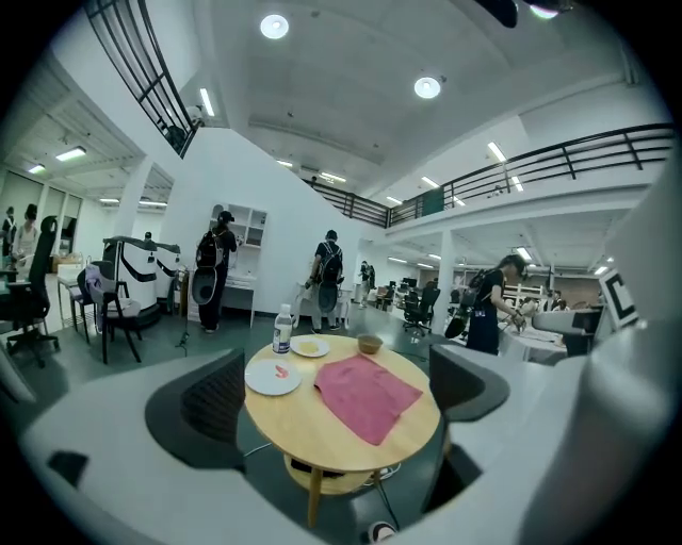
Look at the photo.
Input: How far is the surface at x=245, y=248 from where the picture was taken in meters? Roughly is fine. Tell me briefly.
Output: About 2.6m.
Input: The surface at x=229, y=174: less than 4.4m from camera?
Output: yes
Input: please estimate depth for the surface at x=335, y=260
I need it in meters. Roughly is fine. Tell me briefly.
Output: Looks like 2.3m.
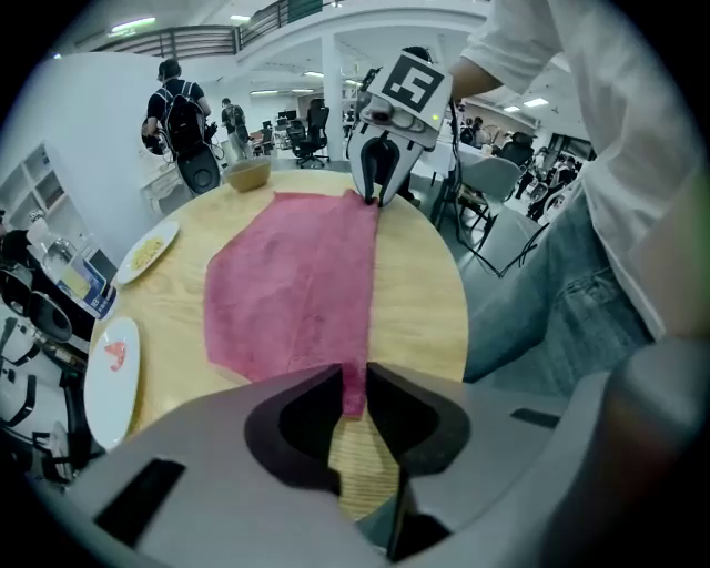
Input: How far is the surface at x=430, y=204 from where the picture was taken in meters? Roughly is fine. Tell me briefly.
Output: About 1.8m.
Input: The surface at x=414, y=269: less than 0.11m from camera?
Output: no
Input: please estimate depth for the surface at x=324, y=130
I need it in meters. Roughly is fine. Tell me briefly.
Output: Looks like 2.3m.
